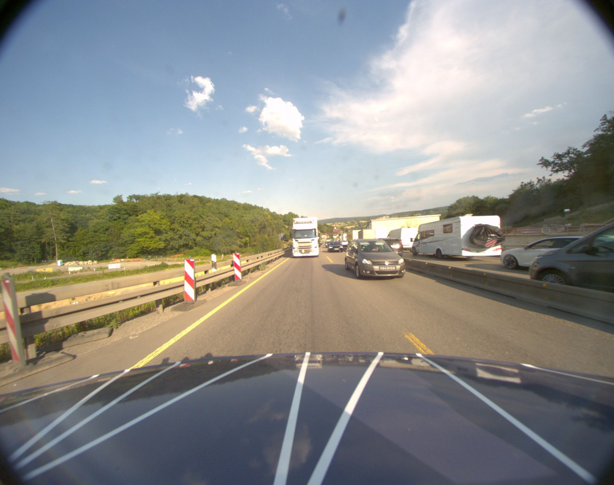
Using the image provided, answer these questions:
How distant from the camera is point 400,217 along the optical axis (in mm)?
79696

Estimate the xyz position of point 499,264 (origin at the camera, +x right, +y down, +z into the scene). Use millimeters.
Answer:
(10745, 1086, 12113)

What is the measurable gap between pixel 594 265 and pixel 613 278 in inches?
14.5

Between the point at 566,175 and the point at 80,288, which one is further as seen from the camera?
the point at 566,175

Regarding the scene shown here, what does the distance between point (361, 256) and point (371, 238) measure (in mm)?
31558

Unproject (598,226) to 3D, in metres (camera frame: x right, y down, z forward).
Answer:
(50.14, -3.08, 37.23)

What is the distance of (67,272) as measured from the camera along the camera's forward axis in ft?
250

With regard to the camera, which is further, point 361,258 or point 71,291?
point 71,291

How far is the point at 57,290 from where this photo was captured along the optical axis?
4867cm

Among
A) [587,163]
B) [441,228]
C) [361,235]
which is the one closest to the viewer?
[441,228]

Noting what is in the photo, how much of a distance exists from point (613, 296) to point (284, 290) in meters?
7.47

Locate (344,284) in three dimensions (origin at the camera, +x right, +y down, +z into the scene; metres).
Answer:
(1.36, 1.47, 8.05)

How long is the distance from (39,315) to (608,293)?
972 cm

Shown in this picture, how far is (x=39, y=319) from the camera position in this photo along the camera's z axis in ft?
11.6

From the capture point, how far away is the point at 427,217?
79.5m

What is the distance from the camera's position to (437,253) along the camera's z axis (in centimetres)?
1619

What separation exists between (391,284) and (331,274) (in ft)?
10.7

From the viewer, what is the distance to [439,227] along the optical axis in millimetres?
14976

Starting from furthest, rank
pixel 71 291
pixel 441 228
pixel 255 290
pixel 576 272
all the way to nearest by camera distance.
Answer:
pixel 71 291 > pixel 441 228 > pixel 255 290 > pixel 576 272

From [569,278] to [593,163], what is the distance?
3571 inches

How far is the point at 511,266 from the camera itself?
959cm

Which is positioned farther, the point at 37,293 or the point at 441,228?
the point at 37,293

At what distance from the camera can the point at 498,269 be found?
10432mm
